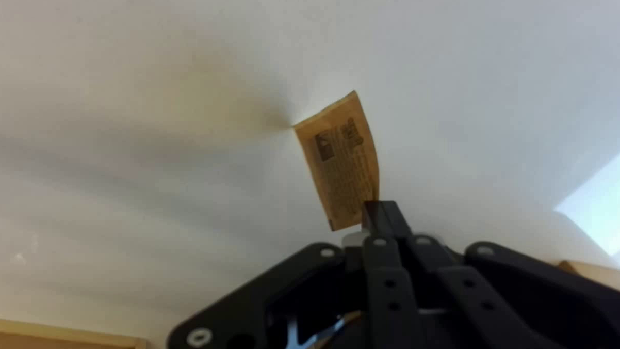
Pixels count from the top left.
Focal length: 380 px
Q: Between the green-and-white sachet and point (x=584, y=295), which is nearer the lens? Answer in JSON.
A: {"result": null}
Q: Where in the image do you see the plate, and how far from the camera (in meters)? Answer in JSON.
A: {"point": null, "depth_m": null}
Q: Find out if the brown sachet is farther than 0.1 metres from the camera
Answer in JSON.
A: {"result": true}
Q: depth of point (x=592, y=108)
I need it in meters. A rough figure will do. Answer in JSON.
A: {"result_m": 0.24}
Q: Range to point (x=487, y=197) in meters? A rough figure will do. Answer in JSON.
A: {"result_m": 0.27}
